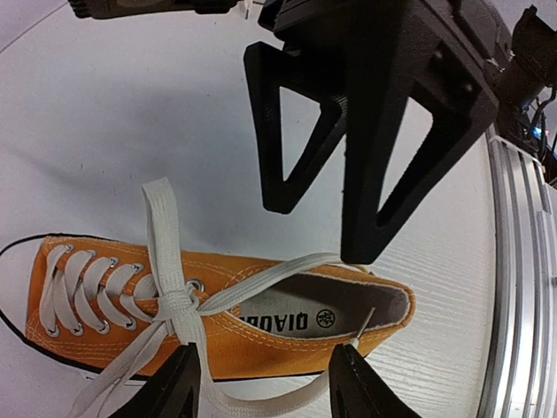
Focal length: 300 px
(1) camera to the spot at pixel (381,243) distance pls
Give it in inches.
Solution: 3.9 inches
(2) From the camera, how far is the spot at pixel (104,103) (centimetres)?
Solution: 25.4 centimetres
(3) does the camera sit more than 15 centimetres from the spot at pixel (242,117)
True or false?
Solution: true
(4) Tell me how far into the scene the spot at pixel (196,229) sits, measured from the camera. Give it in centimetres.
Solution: 20.7 centimetres
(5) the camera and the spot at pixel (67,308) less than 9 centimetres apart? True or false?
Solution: false
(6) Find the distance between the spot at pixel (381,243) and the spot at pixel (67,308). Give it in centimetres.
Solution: 15.2 centimetres
